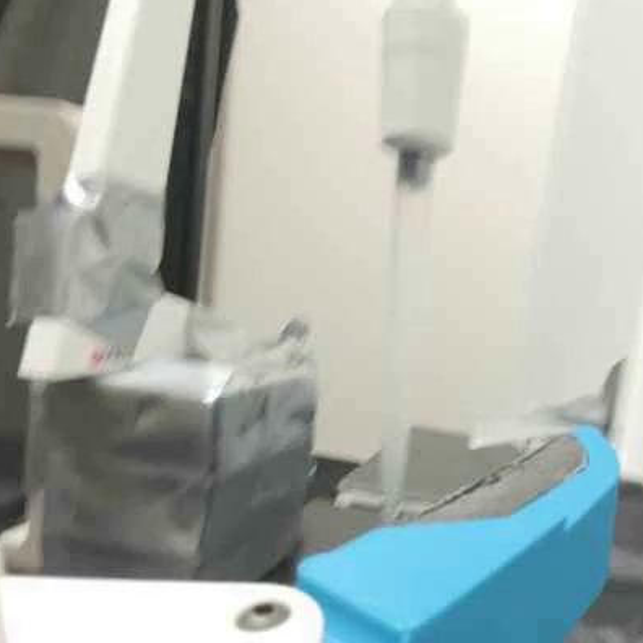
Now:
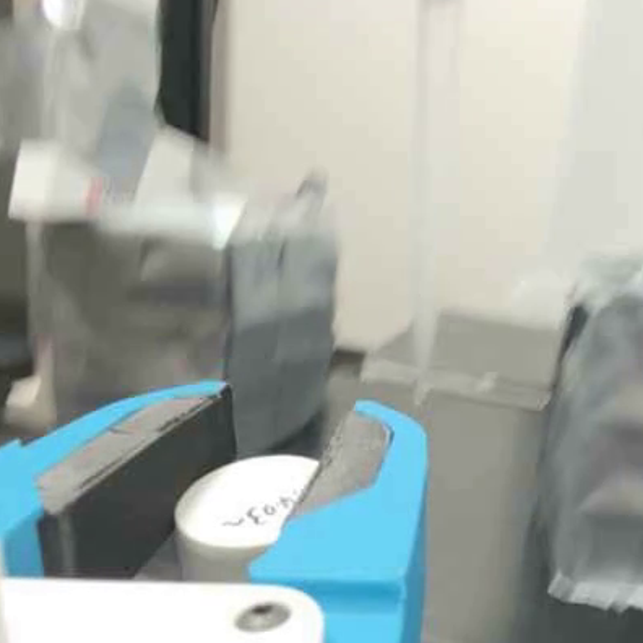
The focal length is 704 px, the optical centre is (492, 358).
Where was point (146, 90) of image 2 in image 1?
[151, 260]
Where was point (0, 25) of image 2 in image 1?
[25, 209]
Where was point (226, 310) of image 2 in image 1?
[211, 461]
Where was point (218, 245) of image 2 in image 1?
[207, 401]
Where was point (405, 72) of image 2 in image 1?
[387, 200]
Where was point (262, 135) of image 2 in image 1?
[250, 254]
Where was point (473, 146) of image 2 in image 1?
[450, 268]
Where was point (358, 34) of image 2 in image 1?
[344, 167]
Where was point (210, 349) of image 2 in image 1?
[194, 499]
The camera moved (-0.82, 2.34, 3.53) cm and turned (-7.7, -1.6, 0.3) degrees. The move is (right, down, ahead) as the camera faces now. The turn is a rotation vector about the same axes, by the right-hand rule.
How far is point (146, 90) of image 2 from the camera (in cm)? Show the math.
In image 1: (151, 260)
Lens distortion: too large to triangulate
Depth by eye ≈ 31.3 cm
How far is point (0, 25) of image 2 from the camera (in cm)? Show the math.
In image 1: (25, 209)
Lens distortion: too large to triangulate
Depth by eye ≈ 28.6 cm
